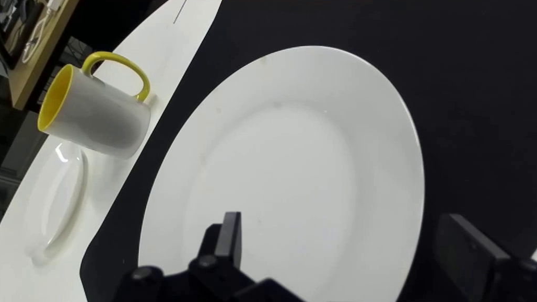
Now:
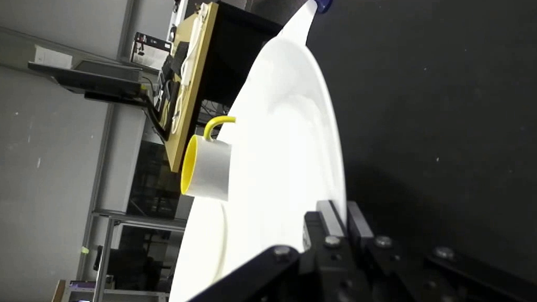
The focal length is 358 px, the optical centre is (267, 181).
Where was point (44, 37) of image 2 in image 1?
out of view
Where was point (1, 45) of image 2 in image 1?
out of view
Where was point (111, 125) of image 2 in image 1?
out of view
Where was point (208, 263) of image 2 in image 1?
[53, 219]
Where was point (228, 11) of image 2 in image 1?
out of view
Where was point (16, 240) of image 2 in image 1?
out of view
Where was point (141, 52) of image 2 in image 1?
out of view
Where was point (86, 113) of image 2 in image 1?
out of view
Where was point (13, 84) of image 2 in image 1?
out of view
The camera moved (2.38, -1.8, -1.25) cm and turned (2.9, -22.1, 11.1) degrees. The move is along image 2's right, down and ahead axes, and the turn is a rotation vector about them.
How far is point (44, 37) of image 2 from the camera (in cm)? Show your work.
Match in image 1: out of view, so can't triangulate
Depth: about 333.4 cm
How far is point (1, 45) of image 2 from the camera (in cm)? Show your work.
Match in image 1: out of view, so can't triangulate
Depth: about 325.5 cm
